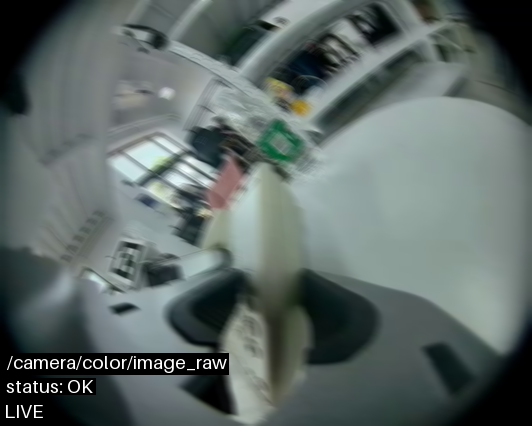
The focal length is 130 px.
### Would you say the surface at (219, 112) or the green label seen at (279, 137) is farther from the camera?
The surface at (219, 112).

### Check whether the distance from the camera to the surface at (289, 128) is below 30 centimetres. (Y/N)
Y.

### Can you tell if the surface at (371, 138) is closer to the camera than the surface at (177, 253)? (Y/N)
Y.

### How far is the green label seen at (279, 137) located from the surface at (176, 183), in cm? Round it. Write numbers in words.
Five hundred twenty-eight centimetres.

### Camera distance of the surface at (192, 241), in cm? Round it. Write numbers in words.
Two hundred seventy-four centimetres.

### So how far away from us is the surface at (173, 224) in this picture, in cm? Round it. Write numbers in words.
Two hundred seventy-seven centimetres.

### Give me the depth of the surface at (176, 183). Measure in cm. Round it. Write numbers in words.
Four hundred nine centimetres.

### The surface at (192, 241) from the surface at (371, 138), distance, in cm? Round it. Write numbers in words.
Three hundred thirty-eight centimetres.

